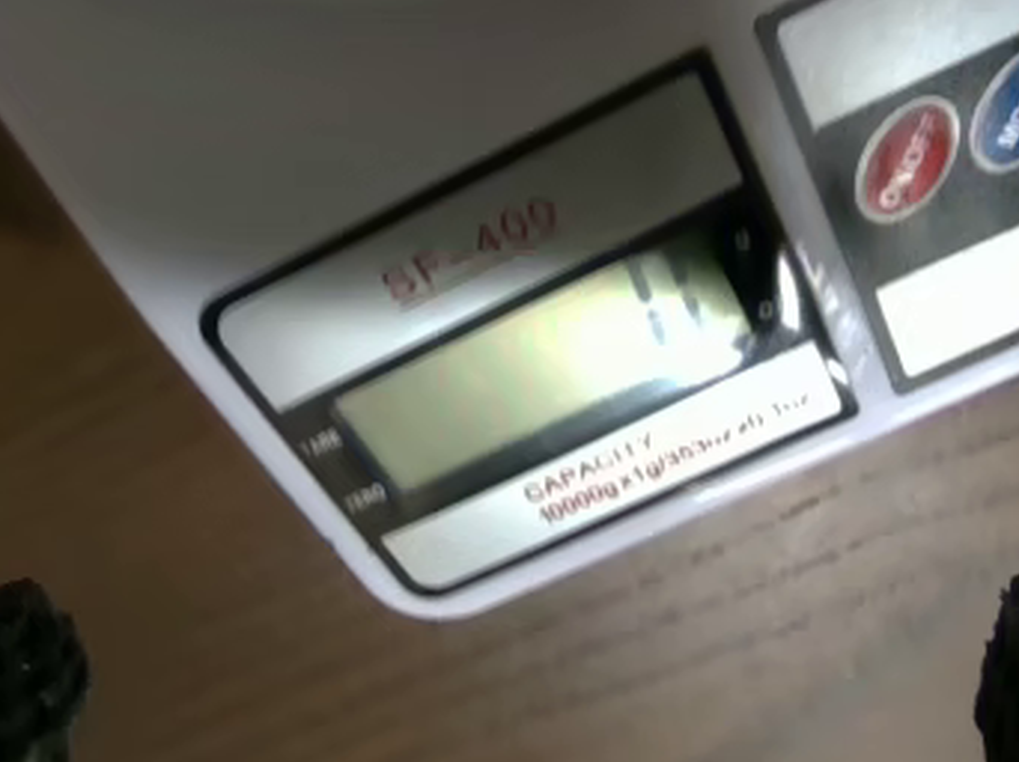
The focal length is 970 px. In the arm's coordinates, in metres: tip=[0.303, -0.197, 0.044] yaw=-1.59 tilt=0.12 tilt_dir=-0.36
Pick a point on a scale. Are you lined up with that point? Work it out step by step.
Scale: at (570, 233)
Where the gripper would land: (522, 467)
Offset right in the image: about 0.005 m
Offset up in the image: about 0.033 m
Image right, in the arm's axes = (cos(yaw), sin(yaw)) = (cos(-1.59), sin(-1.59)) = (-0.019, -1.000)
Image up, in the arm's axes = (-sin(yaw), cos(yaw)) = (1.000, -0.019)
Move = offset right * image right + offset up * image up = 0.005 * (-0.019, -1.000) + 0.033 * (1.000, -0.019) = (0.033, -0.006) m
New position = tip + move = (0.303, -0.197) + (0.033, -0.006) = (0.336, -0.203) m
Length of the move = sqrt(0.033^2 + (-0.006)^2) = 0.034 m
Lined up (within 0.02 m)? 0.034 >= 0.02, so no
